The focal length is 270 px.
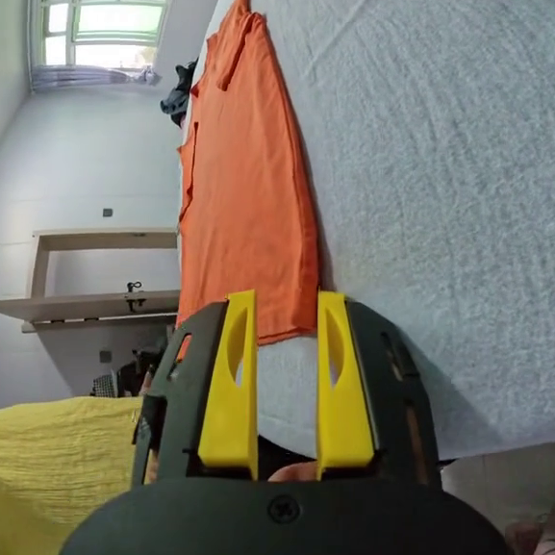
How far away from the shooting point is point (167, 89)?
4180 millimetres

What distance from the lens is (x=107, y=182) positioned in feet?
10.32

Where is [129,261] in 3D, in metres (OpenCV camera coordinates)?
(-1.992, -0.257, 3.337)

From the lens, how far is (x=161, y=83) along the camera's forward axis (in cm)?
404.6

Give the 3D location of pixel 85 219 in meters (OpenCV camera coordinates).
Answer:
(-2.409, -0.776, 2.882)

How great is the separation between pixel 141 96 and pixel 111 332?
4012 millimetres

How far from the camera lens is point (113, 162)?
3.27 metres

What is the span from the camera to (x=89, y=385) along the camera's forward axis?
2.33m

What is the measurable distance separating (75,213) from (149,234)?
105.5 cm

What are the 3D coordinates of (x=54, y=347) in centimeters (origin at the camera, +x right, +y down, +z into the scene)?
(-242.8, 67.6, 226.5)

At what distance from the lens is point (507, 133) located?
0.07 metres

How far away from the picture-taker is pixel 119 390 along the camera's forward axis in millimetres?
1988

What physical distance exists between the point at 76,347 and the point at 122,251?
1423mm

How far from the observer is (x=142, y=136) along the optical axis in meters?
3.60

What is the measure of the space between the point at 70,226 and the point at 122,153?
133.6cm

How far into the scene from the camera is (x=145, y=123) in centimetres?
370.5
